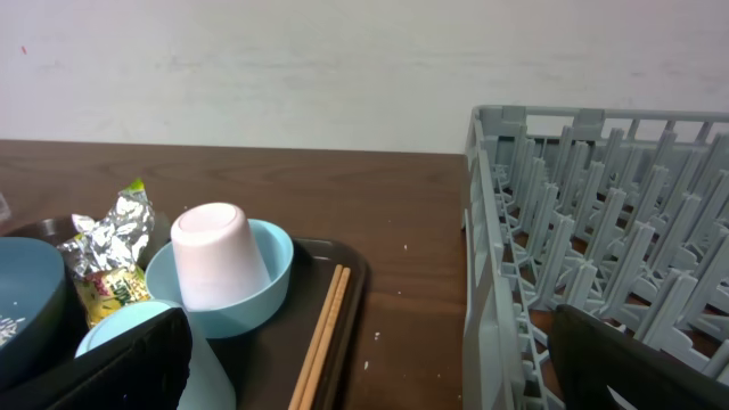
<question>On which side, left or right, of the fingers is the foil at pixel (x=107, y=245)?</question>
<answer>left</answer>
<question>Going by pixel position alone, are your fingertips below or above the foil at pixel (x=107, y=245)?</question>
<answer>below</answer>
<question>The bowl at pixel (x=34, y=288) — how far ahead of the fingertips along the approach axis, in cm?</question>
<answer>19.2</answer>
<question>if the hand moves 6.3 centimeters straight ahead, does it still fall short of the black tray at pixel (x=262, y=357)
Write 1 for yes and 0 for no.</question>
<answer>1</answer>
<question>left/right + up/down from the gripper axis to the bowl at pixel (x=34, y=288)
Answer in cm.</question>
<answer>29.3 to the left, then 13.4 down</answer>
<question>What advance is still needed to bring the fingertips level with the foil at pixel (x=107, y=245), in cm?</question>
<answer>22.5</answer>
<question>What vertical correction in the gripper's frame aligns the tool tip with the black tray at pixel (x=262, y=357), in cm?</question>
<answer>15.4 down</answer>
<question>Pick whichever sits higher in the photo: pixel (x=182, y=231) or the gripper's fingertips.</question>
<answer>pixel (x=182, y=231)</answer>
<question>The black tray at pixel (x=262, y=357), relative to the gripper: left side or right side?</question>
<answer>left</answer>
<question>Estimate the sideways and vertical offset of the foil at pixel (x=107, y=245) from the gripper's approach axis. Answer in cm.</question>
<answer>24.1 to the left, then 10.9 down</answer>
